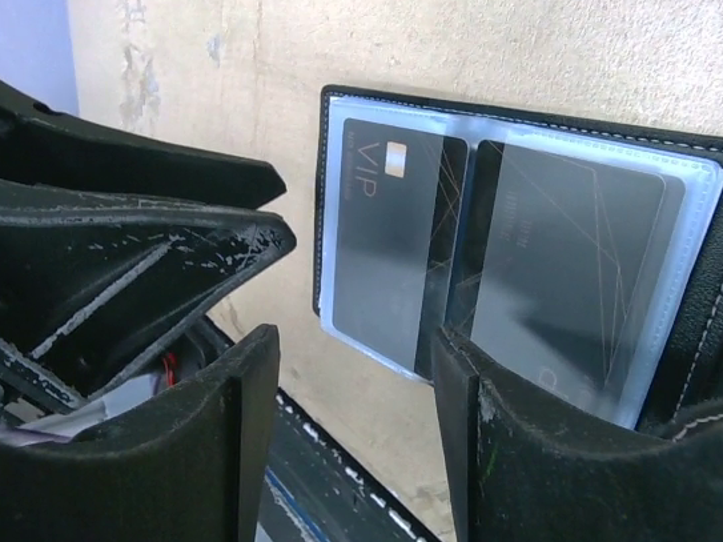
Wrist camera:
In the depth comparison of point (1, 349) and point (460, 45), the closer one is point (1, 349).
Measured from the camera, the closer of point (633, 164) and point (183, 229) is point (633, 164).
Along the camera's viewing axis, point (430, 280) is 0.179m out.
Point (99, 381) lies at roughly 0.155m from the camera.
